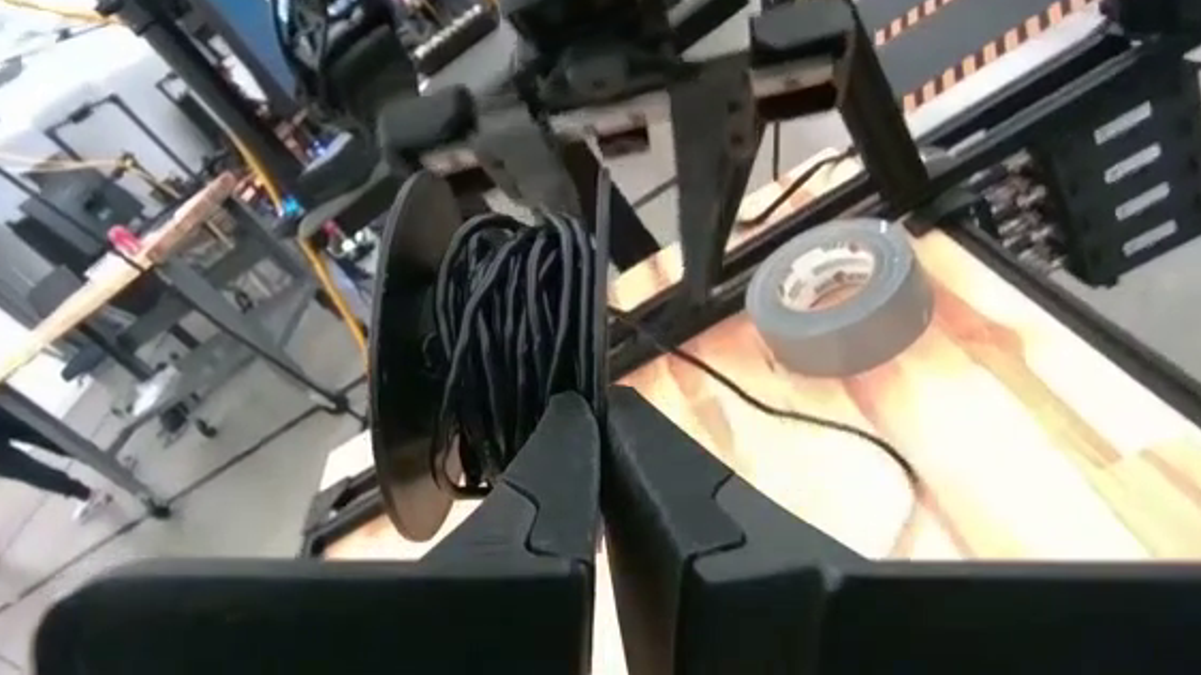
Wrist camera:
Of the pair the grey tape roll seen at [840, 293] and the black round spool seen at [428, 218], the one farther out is the grey tape roll.
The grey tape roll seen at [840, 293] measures 12.5 cm across.
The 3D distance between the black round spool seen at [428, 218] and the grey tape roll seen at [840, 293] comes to 48.4 cm.
